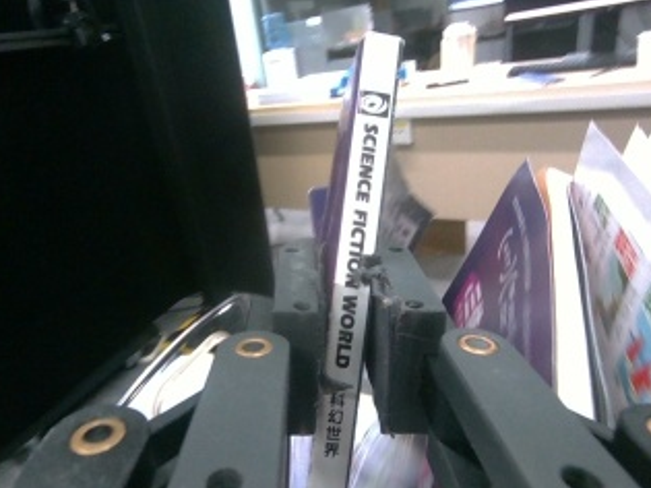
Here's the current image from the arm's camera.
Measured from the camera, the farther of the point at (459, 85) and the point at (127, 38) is the point at (459, 85).
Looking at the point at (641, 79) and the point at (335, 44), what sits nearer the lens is the point at (641, 79).
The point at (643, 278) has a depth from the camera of 0.12m.
